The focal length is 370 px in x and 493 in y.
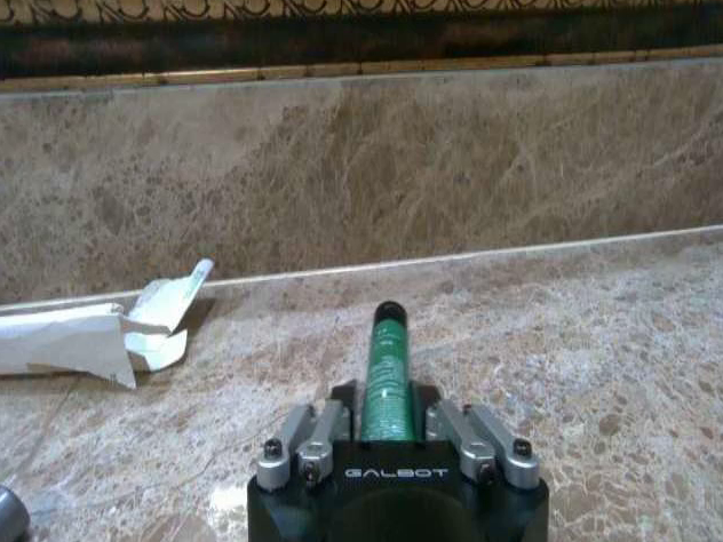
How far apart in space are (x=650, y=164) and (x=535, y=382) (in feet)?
0.776

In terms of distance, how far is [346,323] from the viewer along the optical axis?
0.281m

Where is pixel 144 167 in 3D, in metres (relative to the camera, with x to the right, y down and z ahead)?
(-0.167, -0.060, 0.287)

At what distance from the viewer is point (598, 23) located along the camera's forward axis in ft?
0.968

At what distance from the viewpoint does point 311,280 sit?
325 millimetres

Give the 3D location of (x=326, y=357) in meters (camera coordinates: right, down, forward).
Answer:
(-0.024, 0.044, 0.254)

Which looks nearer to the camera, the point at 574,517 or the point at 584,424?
the point at 574,517

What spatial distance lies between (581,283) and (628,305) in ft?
0.118

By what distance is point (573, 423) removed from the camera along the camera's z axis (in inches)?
8.19

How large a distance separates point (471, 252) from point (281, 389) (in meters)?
0.206

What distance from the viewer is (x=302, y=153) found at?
301 mm

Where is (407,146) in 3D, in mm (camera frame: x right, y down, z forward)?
(38, -77, 311)

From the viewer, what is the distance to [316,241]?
0.326 meters

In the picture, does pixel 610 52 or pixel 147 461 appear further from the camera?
pixel 610 52

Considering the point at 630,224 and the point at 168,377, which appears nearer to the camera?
the point at 168,377

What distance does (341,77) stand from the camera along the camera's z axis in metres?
0.287

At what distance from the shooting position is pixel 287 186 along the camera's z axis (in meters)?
0.308

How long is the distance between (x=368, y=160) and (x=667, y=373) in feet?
0.772

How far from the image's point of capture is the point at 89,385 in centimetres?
23.7

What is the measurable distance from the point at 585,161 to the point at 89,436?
406 mm

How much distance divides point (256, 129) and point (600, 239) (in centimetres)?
33.1

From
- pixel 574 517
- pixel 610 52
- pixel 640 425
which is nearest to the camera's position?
pixel 574 517

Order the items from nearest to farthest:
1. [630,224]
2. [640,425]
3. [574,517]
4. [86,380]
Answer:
[574,517] < [640,425] < [86,380] < [630,224]
